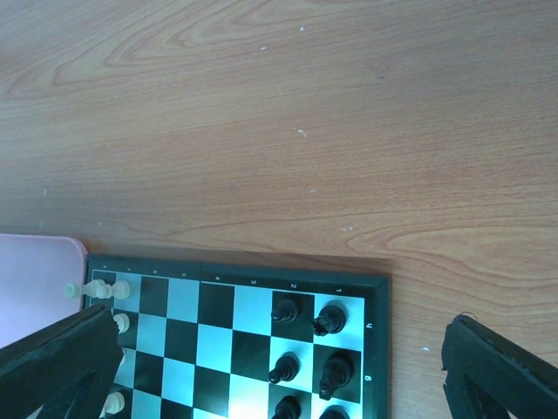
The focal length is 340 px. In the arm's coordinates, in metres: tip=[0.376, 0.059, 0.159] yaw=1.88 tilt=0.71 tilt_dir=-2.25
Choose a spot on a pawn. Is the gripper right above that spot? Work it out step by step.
Pawn: at (285, 370)
Where the gripper would land: (373, 287)
Offset right in the picture: about -0.057 m
Offset up in the picture: about -0.055 m
Picture right, in the arm's axes = (cos(yaw), sin(yaw)) = (cos(1.88), sin(1.88)) = (-0.304, 0.953)
Picture up, in the arm's axes = (-sin(yaw), cos(yaw)) = (-0.953, -0.304)
Move = offset right * picture right + offset up * picture up = -0.057 * (-0.304, 0.953) + (-0.055) * (-0.953, -0.304) = (0.070, -0.038) m
Goal = tip + move = (0.376, 0.059) + (0.070, -0.038) = (0.446, 0.021) m
Length of the move = sqrt(0.070^2 + (-0.038)^2) = 0.080 m
Lined up (within 0.02 m)? 0.080 >= 0.02, so no
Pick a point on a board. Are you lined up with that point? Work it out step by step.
Board: at (202, 342)
Where the gripper would land: (373, 287)
Offset right in the picture: about -0.131 m
Offset up in the picture: about -0.047 m
Picture right, in the arm's axes = (cos(yaw), sin(yaw)) = (cos(1.88), sin(1.88)) = (-0.304, 0.953)
Picture up, in the arm's axes = (-sin(yaw), cos(yaw)) = (-0.953, -0.304)
Move = offset right * picture right + offset up * picture up = -0.131 * (-0.304, 0.953) + (-0.047) * (-0.953, -0.304) = (0.085, -0.111) m
Goal = tip + move = (0.376, 0.059) + (0.085, -0.111) = (0.461, -0.052) m
Length of the move = sqrt(0.085^2 + (-0.111)^2) = 0.140 m
Lined up (within 0.02 m)? 0.140 >= 0.02, so no
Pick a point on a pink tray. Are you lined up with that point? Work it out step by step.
Pink tray: at (37, 264)
Where the gripper would land: (373, 287)
Offset right in the picture: about -0.375 m
Offset up in the picture: about 0.005 m
Picture right, in the arm's axes = (cos(yaw), sin(yaw)) = (cos(1.88), sin(1.88)) = (-0.304, 0.953)
Picture up, in the arm's axes = (-sin(yaw), cos(yaw)) = (-0.953, -0.304)
Move = offset right * picture right + offset up * picture up = -0.375 * (-0.304, 0.953) + 0.005 * (-0.953, -0.304) = (0.109, -0.359) m
Goal = tip + move = (0.376, 0.059) + (0.109, -0.359) = (0.485, -0.300) m
Length of the move = sqrt(0.109^2 + (-0.359)^2) = 0.375 m
Lined up (within 0.02 m)? 0.375 >= 0.02, so no
